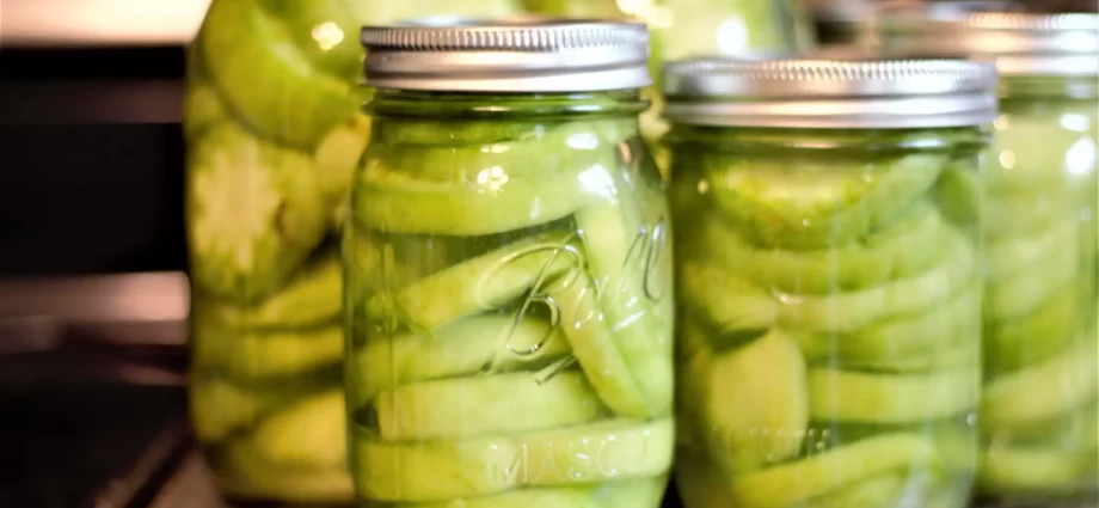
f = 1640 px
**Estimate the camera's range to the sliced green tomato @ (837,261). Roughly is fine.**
Maybe 45 centimetres.

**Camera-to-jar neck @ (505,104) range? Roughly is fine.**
Roughly 42 centimetres from the viewpoint.

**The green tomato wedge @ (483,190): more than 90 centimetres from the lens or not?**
no

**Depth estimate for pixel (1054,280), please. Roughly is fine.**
Roughly 50 centimetres.

